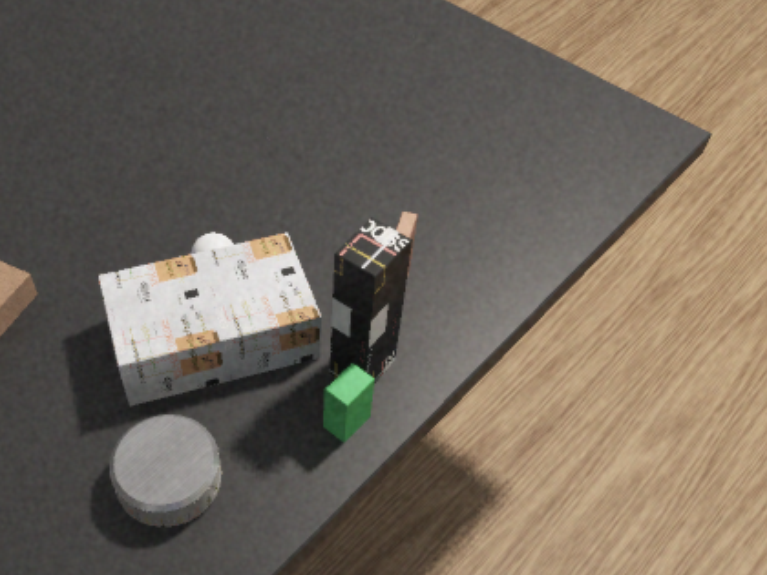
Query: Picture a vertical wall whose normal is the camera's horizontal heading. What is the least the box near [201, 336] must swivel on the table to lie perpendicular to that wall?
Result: 65 degrees
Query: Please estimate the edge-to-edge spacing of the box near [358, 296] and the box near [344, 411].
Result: 0.5in
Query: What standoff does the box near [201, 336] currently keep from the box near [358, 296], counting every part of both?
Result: 0.6in
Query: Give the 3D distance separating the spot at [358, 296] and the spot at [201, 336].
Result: 5.6in
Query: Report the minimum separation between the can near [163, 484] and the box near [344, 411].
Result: 3.6in
